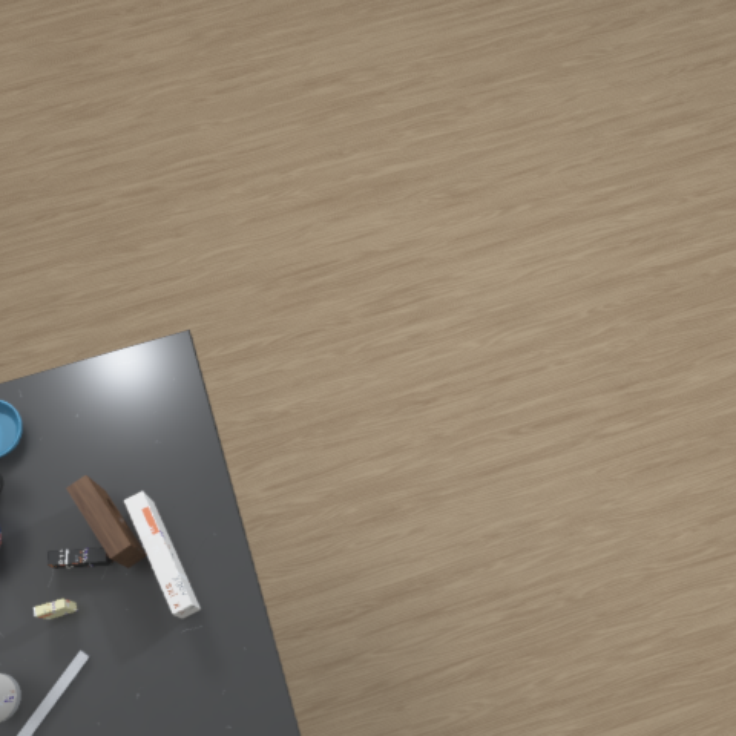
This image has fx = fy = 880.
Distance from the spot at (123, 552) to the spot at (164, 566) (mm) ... 51
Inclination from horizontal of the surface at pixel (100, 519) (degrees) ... 1
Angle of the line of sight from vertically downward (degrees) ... 20
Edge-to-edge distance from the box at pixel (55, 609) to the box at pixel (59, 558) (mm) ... 43
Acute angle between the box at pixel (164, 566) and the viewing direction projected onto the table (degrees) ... 33
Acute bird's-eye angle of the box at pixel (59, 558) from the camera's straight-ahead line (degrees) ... 81
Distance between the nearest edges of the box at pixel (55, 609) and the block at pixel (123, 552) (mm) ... 75
